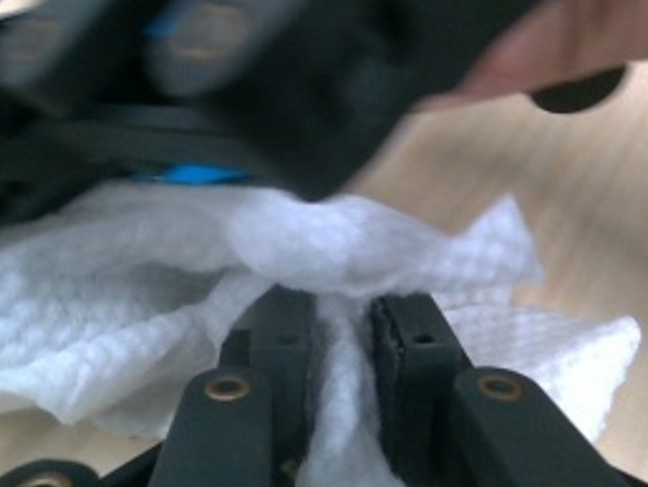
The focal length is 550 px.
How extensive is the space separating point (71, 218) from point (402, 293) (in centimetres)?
4.7

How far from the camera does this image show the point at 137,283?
7.6cm

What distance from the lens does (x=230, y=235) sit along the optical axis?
0.079 m

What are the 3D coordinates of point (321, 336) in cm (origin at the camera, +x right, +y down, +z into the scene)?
(-0.1, 1.3, 7.5)

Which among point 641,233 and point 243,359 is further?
point 641,233

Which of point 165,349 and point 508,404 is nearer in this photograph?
point 508,404

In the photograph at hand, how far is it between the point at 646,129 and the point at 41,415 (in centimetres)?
19.3

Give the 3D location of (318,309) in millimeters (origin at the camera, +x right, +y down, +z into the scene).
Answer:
(-1, 9, 78)

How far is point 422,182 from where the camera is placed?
14.9 cm

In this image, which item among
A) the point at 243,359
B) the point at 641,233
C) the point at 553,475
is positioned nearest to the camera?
the point at 553,475

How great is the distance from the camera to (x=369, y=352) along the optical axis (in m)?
0.074

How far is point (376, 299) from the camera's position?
0.258 ft

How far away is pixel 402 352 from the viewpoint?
0.063 m

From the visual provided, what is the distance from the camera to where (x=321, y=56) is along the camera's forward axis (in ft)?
0.137

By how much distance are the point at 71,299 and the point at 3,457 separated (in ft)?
0.131

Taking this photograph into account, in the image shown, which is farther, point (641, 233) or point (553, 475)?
point (641, 233)

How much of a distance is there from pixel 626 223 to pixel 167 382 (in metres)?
0.136

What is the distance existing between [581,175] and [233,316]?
129mm

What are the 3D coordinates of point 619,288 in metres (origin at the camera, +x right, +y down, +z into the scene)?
(0.075, 0.012, 0.146)

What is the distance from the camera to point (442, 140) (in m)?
0.160

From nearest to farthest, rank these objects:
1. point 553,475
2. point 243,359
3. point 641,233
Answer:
1. point 553,475
2. point 243,359
3. point 641,233

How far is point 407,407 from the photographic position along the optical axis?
6.2 cm

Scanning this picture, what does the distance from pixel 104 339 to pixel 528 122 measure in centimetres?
14.7
